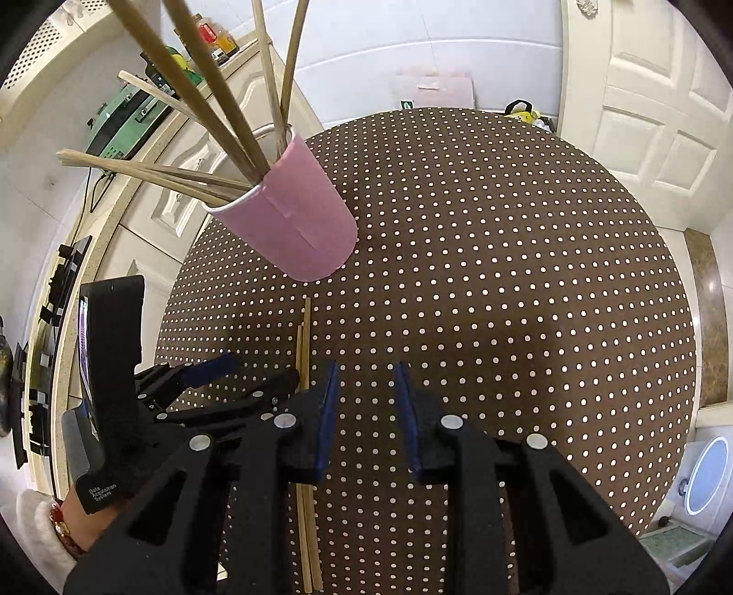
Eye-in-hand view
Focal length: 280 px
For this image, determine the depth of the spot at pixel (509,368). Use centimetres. Depth: 15.9 centimetres.
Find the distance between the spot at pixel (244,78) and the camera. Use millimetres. Somewhere near 615 millimetres.
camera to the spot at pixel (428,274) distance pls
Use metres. 0.201 metres from the camera.
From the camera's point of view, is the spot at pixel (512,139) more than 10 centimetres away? Yes
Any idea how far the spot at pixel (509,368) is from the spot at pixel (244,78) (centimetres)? I'd say 97.4 centimetres.
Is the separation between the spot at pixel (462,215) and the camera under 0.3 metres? Yes
